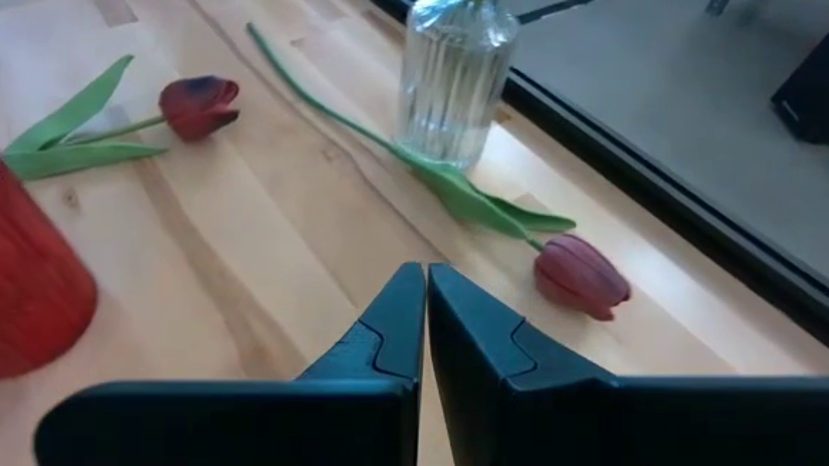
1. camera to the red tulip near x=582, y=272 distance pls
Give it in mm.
216 millimetres
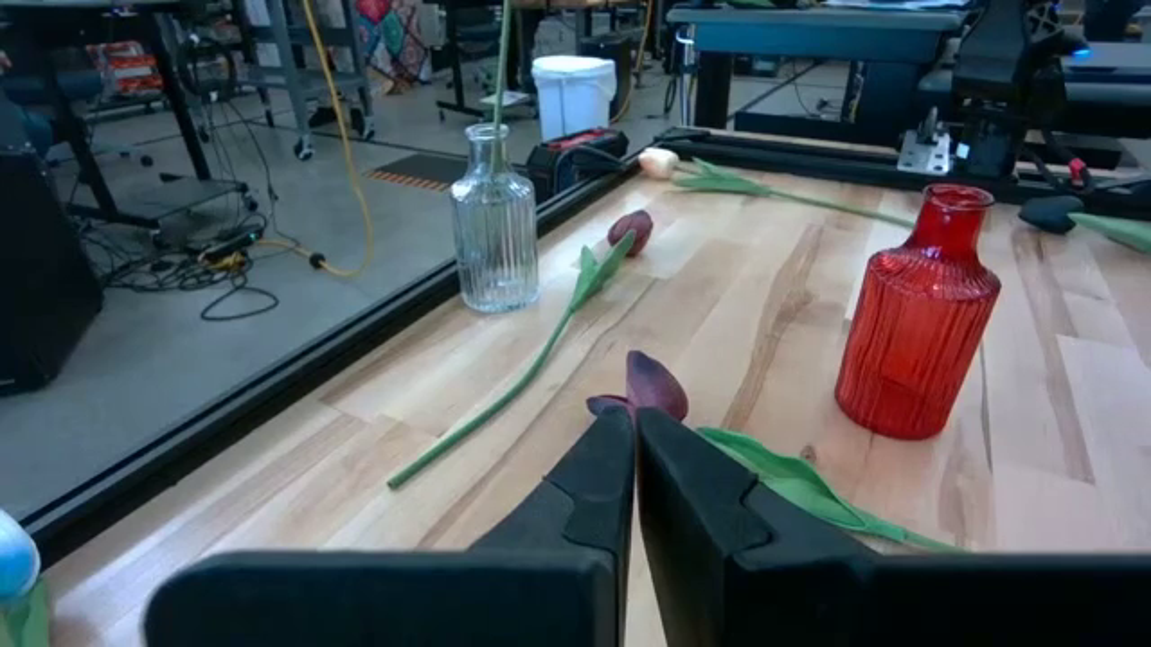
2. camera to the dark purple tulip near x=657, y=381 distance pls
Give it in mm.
303 millimetres
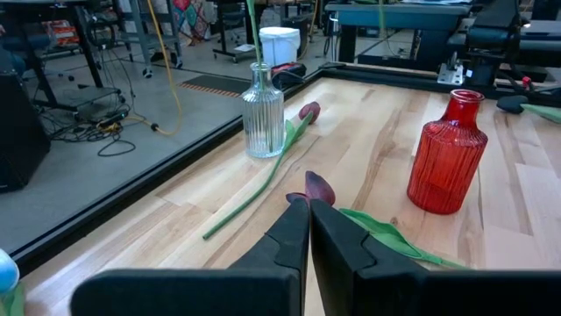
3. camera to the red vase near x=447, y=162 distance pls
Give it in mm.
285 millimetres
